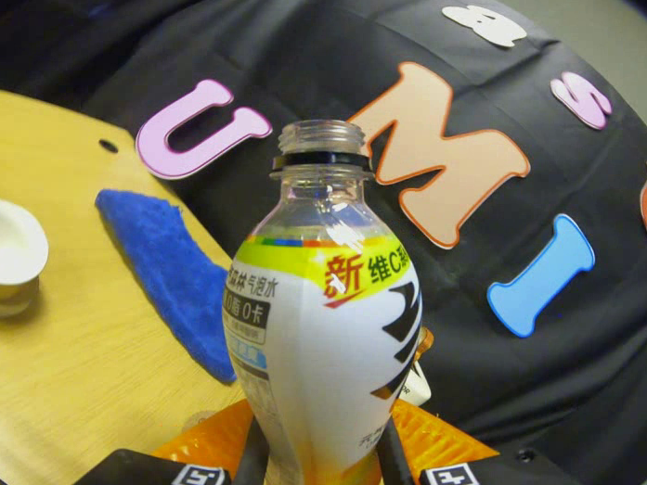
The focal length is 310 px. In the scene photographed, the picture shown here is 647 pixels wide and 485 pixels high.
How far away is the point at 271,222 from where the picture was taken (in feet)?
0.25

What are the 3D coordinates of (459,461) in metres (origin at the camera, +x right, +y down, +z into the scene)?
(0.042, 0.075, 0.061)

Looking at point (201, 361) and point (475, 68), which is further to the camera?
point (475, 68)

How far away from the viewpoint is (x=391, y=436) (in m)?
0.08

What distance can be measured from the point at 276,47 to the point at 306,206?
0.89 m

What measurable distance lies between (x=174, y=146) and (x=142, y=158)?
9.9cm

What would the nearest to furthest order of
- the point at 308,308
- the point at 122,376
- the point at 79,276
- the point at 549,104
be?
1. the point at 308,308
2. the point at 122,376
3. the point at 79,276
4. the point at 549,104

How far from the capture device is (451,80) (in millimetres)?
609

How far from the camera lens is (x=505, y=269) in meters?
0.56

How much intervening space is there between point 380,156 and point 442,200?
0.17m

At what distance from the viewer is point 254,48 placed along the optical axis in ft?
2.24

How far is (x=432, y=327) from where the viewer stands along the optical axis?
57.8 centimetres

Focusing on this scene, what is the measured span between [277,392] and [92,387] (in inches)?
9.04

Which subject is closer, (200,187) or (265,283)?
(265,283)

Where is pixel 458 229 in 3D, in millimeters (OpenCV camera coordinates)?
(283, -35, 584)

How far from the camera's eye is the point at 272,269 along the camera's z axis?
66 millimetres

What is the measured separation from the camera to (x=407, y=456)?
68 mm

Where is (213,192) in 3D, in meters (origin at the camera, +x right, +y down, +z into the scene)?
(-0.265, -0.140, 0.678)

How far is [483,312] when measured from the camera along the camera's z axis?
1.832 feet

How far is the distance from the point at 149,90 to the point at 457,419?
1.30 meters

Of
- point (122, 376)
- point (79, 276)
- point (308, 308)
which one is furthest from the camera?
point (79, 276)

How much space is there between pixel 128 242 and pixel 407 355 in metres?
0.39

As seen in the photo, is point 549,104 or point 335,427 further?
point 549,104
